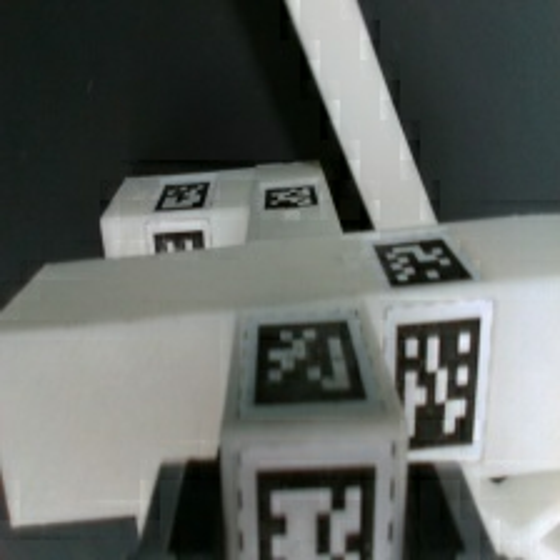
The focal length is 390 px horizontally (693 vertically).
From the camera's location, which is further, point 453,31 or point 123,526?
point 123,526

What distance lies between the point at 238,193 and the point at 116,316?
0.058m

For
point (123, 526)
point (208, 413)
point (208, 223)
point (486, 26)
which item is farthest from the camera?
point (123, 526)

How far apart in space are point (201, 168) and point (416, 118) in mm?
102

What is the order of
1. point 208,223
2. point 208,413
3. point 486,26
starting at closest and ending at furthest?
point 208,413
point 208,223
point 486,26

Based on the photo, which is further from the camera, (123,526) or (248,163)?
(123,526)

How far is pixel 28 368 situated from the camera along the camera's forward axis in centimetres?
9.8

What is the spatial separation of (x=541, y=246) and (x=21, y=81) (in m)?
0.209

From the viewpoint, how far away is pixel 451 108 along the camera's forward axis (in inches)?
7.27

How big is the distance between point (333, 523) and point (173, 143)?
14.7cm

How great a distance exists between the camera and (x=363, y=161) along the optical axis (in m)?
0.157

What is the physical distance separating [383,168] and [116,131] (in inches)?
4.83

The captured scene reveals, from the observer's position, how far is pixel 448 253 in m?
0.101

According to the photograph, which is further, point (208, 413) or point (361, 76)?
point (361, 76)

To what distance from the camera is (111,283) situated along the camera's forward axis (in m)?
0.108

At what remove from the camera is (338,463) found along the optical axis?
6.5cm

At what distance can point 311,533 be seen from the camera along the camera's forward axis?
67 millimetres

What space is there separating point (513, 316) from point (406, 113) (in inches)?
4.07

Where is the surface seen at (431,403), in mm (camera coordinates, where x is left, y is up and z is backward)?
(-36, -18, -96)

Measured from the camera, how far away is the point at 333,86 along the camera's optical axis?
151 millimetres

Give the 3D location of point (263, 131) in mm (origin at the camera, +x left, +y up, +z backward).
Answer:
(10, 38, -186)

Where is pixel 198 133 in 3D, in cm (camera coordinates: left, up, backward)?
(4.0, 3.8, -18.6)

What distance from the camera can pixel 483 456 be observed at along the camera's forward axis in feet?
0.324
